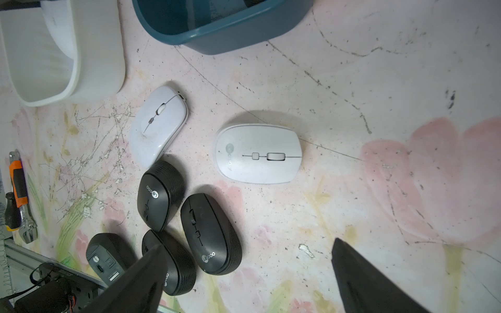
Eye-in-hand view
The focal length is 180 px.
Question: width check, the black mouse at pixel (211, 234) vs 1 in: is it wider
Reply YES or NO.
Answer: YES

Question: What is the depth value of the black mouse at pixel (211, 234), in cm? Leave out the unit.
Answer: 20.0

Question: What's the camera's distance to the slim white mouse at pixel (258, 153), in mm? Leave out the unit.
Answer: 167

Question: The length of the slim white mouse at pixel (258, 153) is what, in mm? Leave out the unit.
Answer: 87

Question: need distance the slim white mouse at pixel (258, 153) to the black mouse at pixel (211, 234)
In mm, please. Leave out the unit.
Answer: 105

